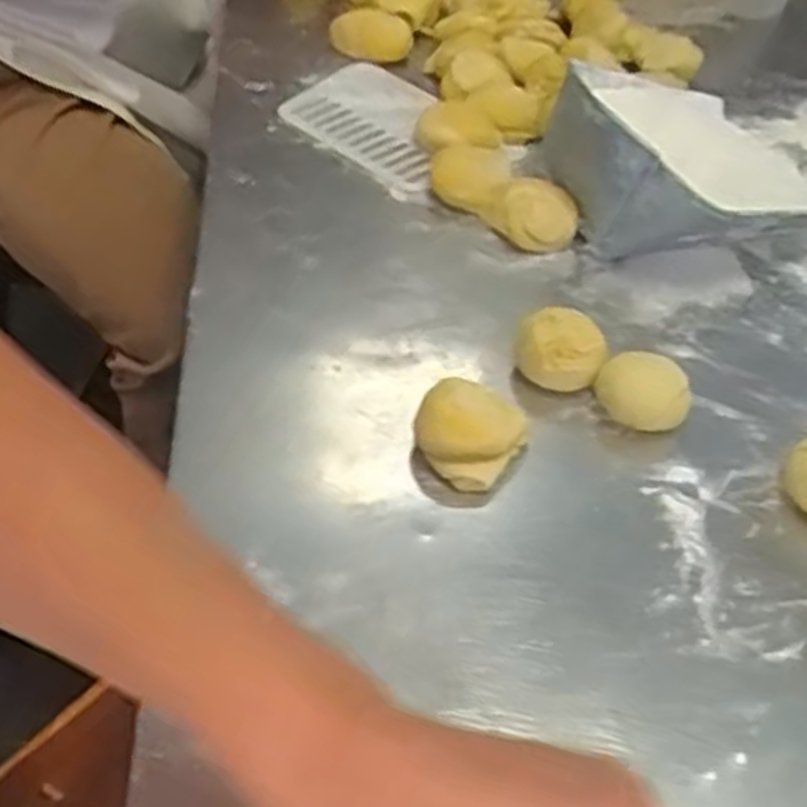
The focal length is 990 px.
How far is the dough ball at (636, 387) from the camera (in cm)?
50.6
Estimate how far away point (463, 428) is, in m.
0.458
